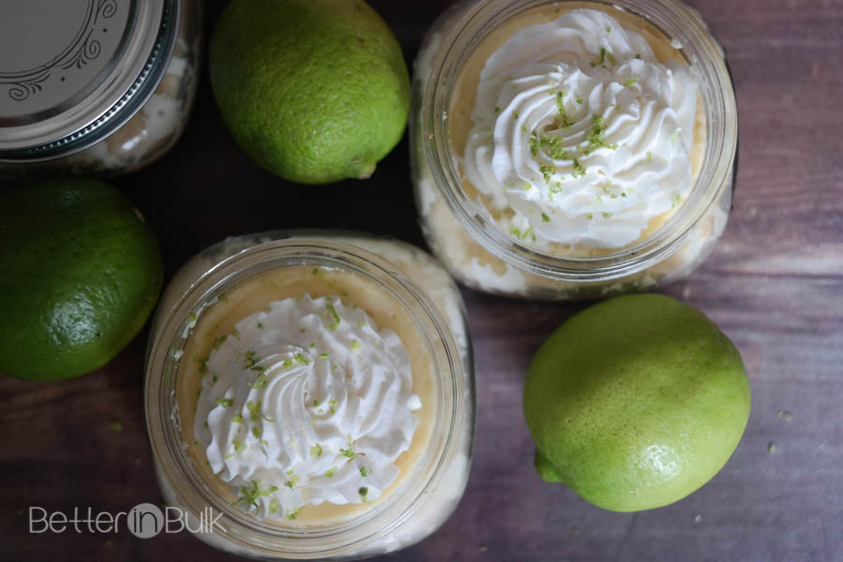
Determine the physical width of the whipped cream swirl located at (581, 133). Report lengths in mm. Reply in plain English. Somewhere near 60 millimetres.
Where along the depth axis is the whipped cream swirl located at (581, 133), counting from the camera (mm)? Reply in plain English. Around 259 millimetres.
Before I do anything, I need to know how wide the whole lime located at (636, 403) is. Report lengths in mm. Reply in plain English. Probably around 58 millimetres.
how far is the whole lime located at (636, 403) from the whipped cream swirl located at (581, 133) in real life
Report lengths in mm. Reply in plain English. That's roughly 74 millimetres.
